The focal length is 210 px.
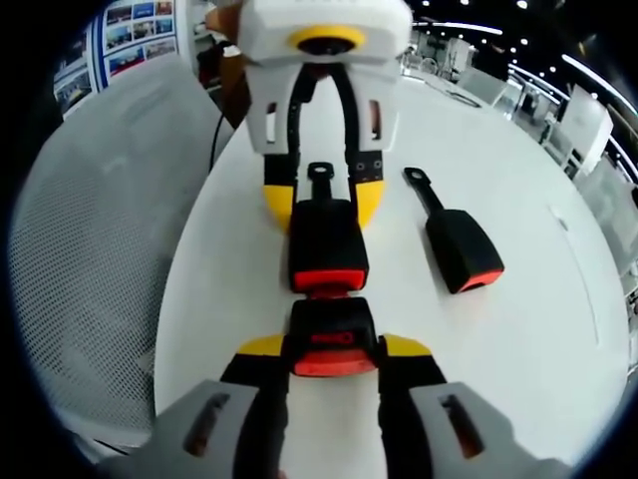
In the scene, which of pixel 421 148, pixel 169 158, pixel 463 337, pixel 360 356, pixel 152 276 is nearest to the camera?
pixel 360 356

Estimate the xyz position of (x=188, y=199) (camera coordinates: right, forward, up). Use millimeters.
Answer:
(-166, 212, 56)

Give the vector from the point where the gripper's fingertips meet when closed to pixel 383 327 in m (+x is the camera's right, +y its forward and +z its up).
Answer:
(0.035, 0.007, 0.006)

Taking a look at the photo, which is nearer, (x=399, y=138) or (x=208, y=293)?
(x=208, y=293)

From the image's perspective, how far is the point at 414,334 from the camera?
0.422 feet

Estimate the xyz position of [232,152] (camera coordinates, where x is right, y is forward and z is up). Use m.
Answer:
(-0.130, 0.252, 0.129)

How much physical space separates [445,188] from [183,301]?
0.957ft

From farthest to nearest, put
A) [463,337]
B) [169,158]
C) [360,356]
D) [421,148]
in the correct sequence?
1. [421,148]
2. [169,158]
3. [463,337]
4. [360,356]

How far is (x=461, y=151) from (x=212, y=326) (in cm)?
41.4

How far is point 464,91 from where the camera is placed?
0.821m

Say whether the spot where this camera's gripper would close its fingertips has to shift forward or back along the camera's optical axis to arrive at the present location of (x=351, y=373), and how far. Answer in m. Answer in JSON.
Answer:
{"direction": "back", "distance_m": 0.021}

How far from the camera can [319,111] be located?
1.104 feet

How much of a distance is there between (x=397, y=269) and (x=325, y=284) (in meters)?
0.060

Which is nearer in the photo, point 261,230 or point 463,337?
point 463,337

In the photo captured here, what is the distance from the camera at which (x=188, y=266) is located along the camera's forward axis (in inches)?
6.05

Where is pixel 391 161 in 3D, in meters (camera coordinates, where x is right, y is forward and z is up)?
(0.082, 0.242, 0.106)

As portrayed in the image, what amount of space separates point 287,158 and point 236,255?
0.286 feet

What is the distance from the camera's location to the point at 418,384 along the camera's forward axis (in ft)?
0.199

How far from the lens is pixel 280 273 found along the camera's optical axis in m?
0.154

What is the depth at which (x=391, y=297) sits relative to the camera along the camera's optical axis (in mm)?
145

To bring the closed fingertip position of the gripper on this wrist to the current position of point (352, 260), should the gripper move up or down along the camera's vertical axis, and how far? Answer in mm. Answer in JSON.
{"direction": "up", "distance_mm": 52}

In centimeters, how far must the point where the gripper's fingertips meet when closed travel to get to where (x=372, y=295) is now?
4.3

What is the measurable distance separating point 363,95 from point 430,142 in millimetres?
245

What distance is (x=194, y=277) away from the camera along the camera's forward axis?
148 millimetres

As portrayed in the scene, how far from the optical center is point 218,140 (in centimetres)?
26.6

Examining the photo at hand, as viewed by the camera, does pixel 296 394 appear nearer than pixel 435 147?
Yes

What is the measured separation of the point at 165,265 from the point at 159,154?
12.6cm
